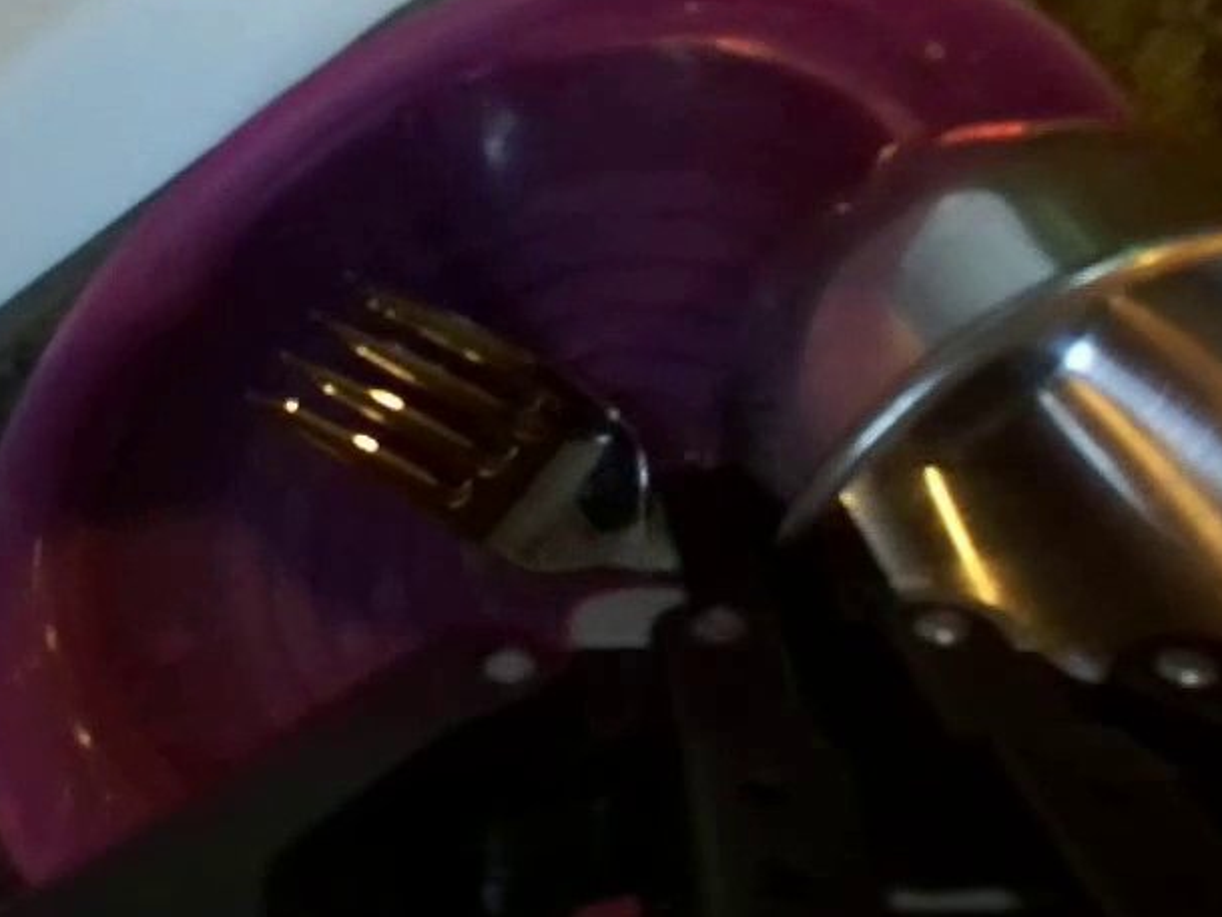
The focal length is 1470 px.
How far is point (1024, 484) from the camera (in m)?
0.197
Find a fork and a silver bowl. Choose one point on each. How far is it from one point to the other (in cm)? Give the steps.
Fork: pixel (480, 440), depth ≈ 19.2 cm
Silver bowl: pixel (1182, 414), depth ≈ 18.8 cm
Offset in the image plane ≈ 9.0 cm
Depth offset = 19.2 − 18.8 = 0.4 cm
Distance = √(offset in the image plane² + depth offset²) = √(9.0² + 0.4²) = 9.0 cm
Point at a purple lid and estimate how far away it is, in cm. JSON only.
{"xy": [661, 171], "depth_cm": 20.5}
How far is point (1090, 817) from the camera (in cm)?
9.5
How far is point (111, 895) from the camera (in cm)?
9.3
